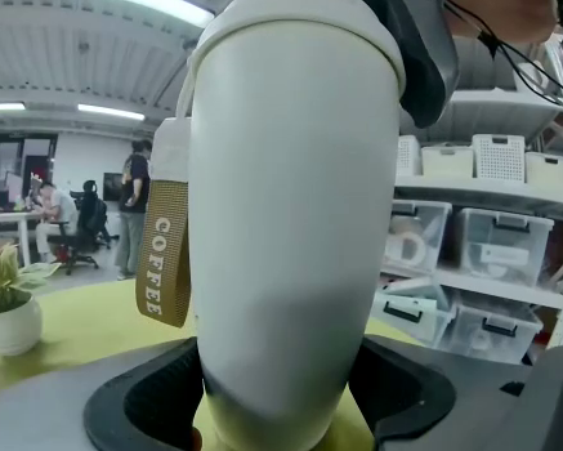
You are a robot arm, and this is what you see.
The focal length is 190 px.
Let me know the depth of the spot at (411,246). around 79.4 centimetres
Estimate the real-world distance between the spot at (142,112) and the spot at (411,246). around 464.5 centimetres
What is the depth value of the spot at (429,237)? around 73.9 centimetres
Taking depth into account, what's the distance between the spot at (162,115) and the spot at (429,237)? around 468.2 centimetres
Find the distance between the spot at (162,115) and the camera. around 337.8 centimetres
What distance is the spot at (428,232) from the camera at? around 73.9 centimetres
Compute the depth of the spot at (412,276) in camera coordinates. around 79.7 centimetres
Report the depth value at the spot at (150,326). around 15.5 centimetres
